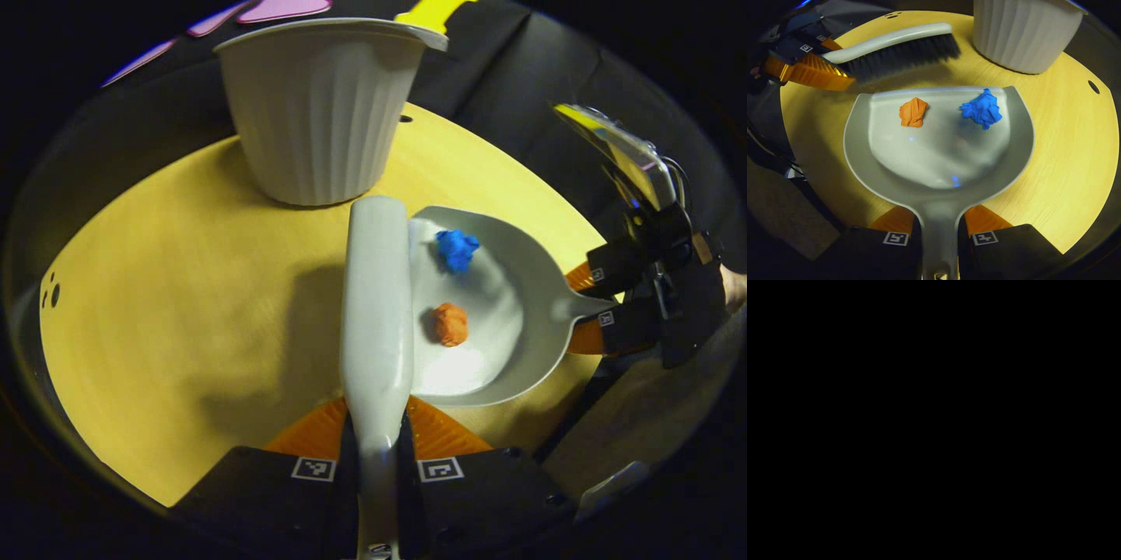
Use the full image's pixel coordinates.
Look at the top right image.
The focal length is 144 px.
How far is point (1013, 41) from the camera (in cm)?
15.8
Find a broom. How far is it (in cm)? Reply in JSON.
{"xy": [900, 51], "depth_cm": 12.0}
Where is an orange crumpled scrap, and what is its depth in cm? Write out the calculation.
Position in the image: (913, 112)
Edges: (899, 110), (924, 113)
Size in the image = √((924 - 899)² + (113 - 110)²) = 25 px
Real size ≈ 3.1 cm
Depth = focal length × real size / size in the image = 144 × 3.1 / 25 = 17.9 cm
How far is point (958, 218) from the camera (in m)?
0.09
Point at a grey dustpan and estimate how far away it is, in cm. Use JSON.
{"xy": [937, 162], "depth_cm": 15.9}
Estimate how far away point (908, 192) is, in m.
0.13
